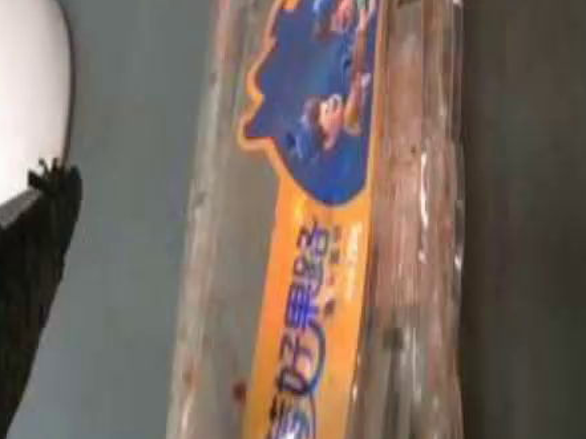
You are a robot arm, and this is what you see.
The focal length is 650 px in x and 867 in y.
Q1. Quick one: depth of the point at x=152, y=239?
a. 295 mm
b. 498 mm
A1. a

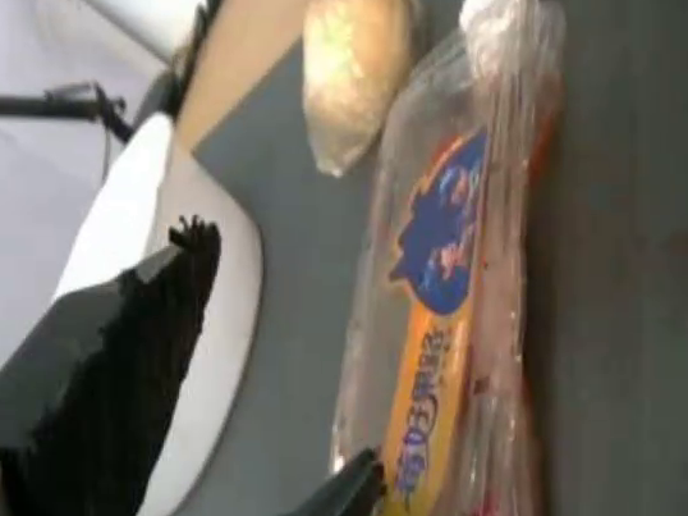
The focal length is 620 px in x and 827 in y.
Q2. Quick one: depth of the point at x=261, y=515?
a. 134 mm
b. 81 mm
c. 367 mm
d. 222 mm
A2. c

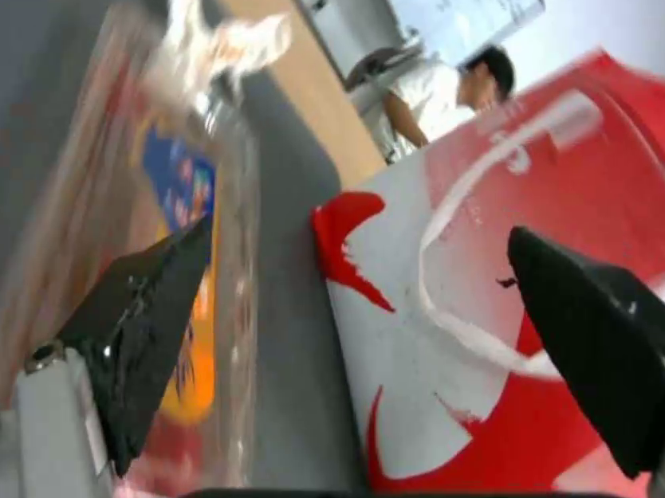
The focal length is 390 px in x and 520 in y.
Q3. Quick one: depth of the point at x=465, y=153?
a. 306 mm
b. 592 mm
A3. a

